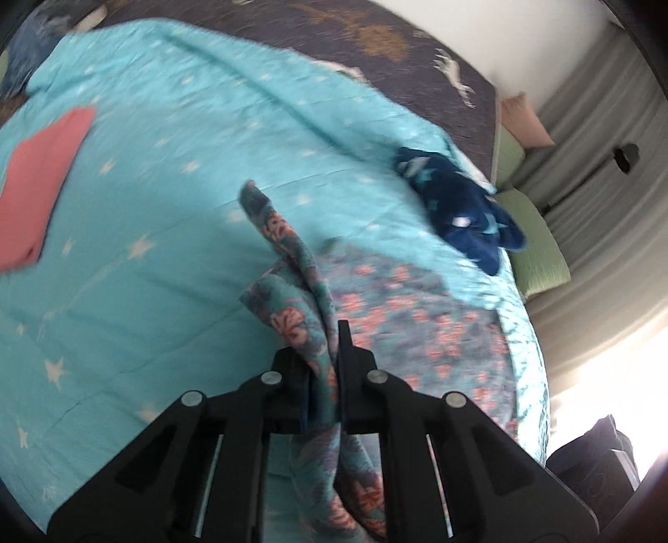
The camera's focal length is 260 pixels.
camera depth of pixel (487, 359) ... 0.276 meters
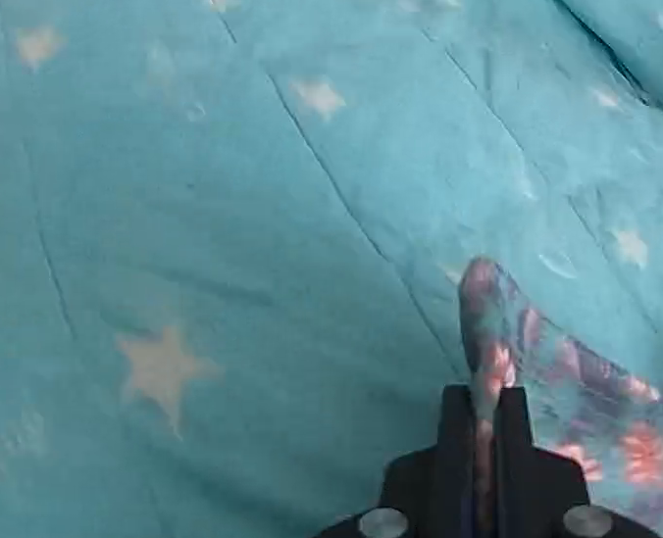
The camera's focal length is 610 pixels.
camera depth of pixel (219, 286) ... 0.167 meters
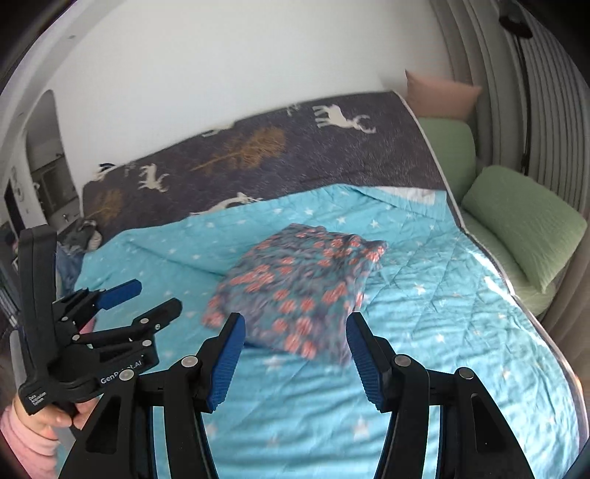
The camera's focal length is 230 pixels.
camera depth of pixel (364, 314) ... 0.366 meters
